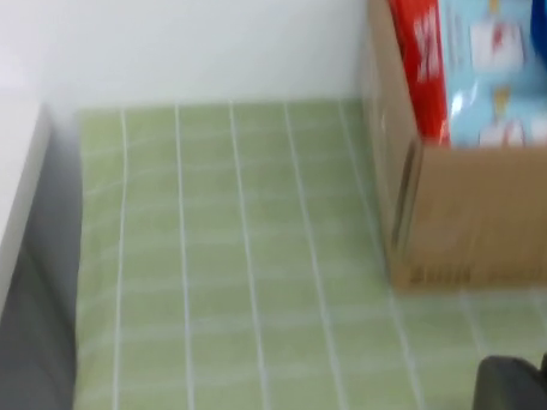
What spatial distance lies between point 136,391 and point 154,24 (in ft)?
0.995

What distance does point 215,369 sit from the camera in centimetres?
48.9

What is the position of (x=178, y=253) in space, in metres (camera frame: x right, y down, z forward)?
(-0.074, 0.038, 0.559)

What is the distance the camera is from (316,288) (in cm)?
53.5

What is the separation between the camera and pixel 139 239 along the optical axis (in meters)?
0.571

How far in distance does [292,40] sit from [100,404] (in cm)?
33.8

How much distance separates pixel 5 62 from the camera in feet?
2.064

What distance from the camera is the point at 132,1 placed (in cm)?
58.7

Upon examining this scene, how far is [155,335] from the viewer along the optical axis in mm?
509

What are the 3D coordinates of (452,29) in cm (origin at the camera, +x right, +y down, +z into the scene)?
(11.7, -11.5, 48.5)

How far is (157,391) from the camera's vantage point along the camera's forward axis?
0.478m

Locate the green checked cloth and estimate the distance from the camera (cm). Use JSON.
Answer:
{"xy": [226, 289], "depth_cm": 53.5}

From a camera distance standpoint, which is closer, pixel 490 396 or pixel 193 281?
pixel 490 396

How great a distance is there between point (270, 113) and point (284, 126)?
0.022m

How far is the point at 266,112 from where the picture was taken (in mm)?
670

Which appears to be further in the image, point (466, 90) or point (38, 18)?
point (38, 18)

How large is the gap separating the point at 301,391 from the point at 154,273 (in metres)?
0.148

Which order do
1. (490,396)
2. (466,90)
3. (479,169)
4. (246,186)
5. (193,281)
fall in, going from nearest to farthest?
1. (490,396)
2. (479,169)
3. (466,90)
4. (193,281)
5. (246,186)
